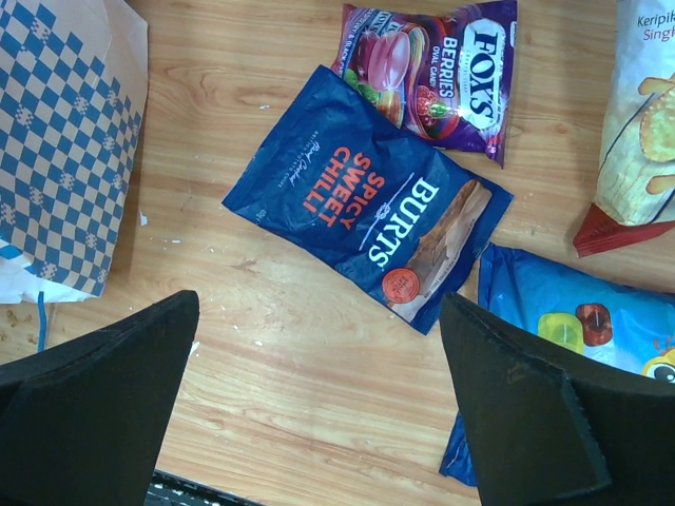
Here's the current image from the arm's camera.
please estimate depth for point x=138, y=273
Answer: 0.394 meters
How far does the camera sit from point x=567, y=246?
Answer: 0.330 meters
From where the camera is, is point x=570, y=166 the more distant one compared to point x=29, y=179? Reply YES or NO.
Answer: YES
Which is closer to the camera if you compare point x=504, y=91 and point x=143, y=43?
Answer: point x=504, y=91
How far into the scene is point x=674, y=368, counting from the camera?
Answer: 0.265 meters
